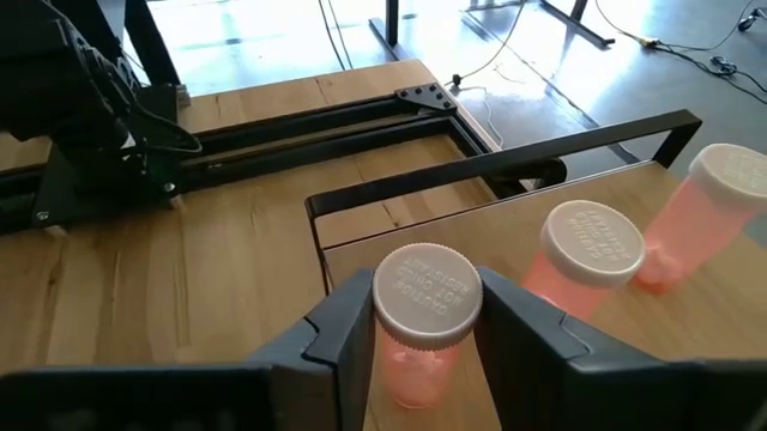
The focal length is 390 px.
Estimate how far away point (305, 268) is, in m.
0.344
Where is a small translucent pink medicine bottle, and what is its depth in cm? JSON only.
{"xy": [427, 283], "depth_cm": 9.4}
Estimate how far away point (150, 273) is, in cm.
33.6
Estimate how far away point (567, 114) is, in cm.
202.8
